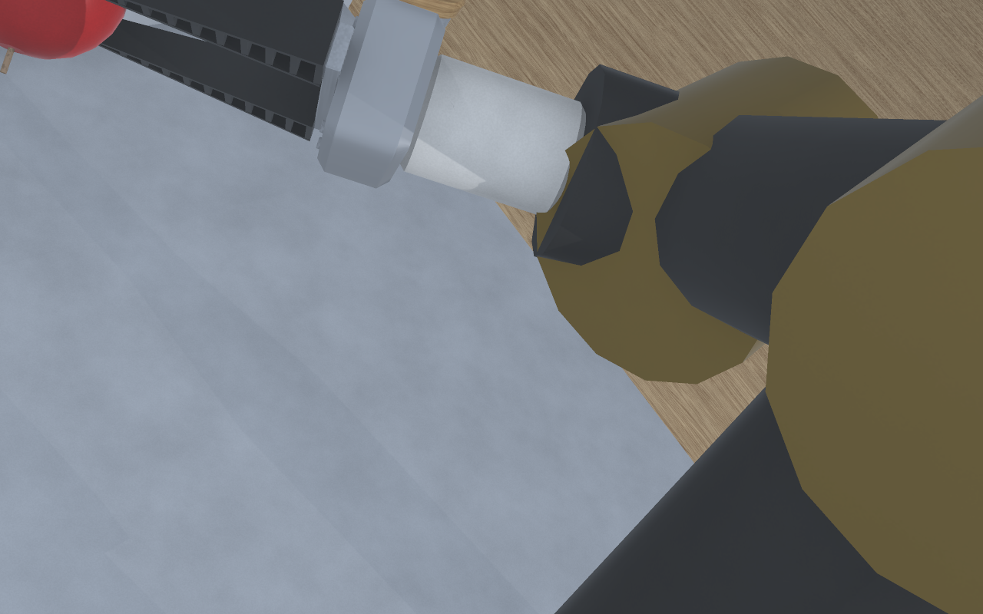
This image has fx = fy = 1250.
Input: Now determine: the point at 942,308 or the point at 646,319, which is farther from the camera?
Output: The point at 646,319 is further away.
Input: Distance of the point at 680,385 relative to the point at 646,319?
Output: Around 175 centimetres, point to point.
Input: the depth at the point at 908,381?
Output: Around 26 centimetres.
Input: Between the point at 282,437 and the point at 942,308, how far is it?
Output: approx 55 centimetres
Input: The point at 680,385 and the point at 911,334: which of them is farther from the lens?
Output: The point at 680,385 sits farther back.
Input: I'm trying to figure out if the point at 282,437 or the point at 905,375 is closer to the camera. Which?
Output: The point at 905,375, I think.
